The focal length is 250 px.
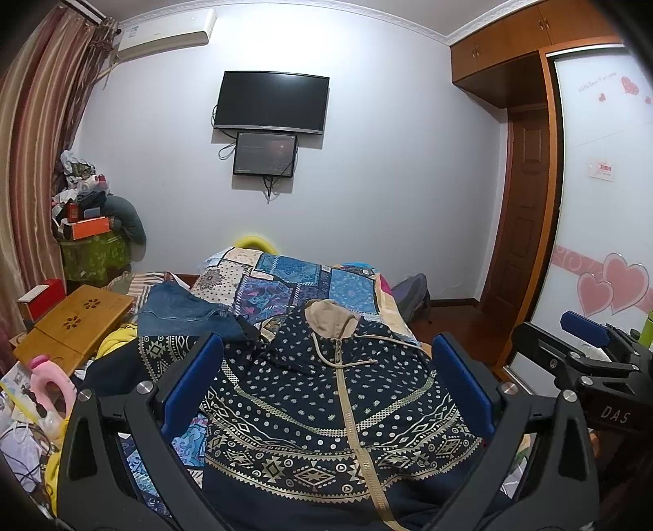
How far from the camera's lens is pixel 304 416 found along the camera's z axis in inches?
13.53

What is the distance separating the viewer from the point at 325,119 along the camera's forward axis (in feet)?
4.812

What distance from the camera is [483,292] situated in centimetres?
209.3

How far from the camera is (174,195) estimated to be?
4.812 feet

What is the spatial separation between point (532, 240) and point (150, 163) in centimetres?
296.5

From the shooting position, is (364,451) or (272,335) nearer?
(364,451)

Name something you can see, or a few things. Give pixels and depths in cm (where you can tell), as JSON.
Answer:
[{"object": "patchwork bedspread", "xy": [285, 282], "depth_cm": 91.7}, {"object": "wardrobe door", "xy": [596, 134]}, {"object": "hoodie", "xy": [326, 408], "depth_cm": 35.5}]

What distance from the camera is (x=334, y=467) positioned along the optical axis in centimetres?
21.6

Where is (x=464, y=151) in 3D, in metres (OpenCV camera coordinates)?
(1.177, -0.966, 1.771)

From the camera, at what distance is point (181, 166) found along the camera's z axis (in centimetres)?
141.8

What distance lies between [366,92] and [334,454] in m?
1.953

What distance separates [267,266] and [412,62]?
1941 millimetres

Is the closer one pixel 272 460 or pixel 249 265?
pixel 272 460

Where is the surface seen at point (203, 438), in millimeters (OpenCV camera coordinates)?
(-201, 283, 298)

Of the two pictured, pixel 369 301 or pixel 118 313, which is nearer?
pixel 118 313

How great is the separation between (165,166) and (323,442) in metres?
1.823

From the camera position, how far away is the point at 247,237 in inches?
65.20

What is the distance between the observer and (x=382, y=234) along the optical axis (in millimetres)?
1855
